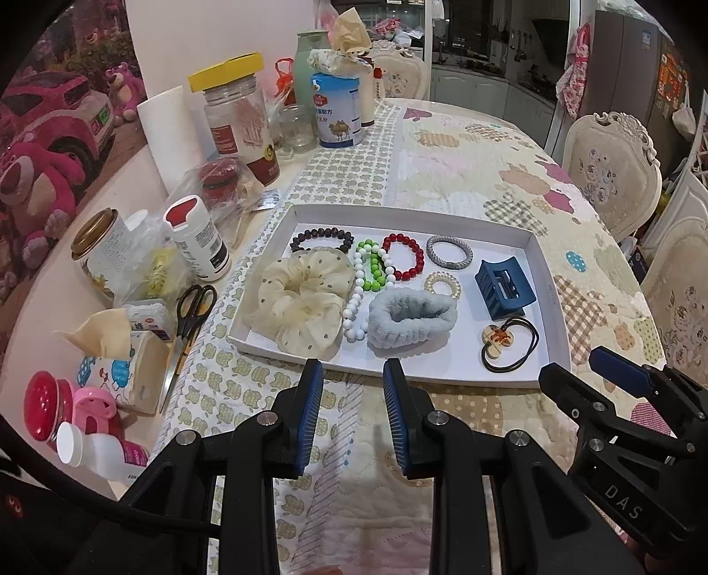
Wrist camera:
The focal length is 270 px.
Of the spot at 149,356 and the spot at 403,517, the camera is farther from the spot at 149,356.
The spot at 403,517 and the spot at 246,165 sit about 49.4 centimeters from each other.
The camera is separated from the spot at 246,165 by 37.6 centimeters.
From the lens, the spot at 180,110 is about 27.8 centimeters away.
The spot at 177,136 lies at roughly 30.0 centimeters from the camera.
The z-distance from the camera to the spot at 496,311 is 25.8 centimeters.
